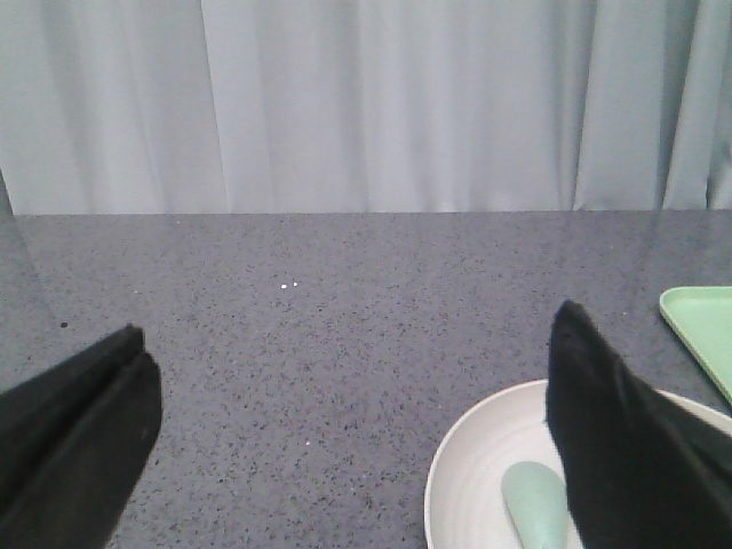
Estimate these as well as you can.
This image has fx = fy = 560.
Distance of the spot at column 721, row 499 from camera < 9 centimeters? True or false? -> True
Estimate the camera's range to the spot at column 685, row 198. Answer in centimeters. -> ~70.3 centimeters
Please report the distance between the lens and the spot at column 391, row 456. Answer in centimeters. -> ~37.5 centimeters
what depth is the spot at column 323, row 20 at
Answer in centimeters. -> ~62.5 centimeters
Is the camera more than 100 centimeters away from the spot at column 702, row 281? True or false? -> False
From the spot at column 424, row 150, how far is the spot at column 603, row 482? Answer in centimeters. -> ~62.5 centimeters
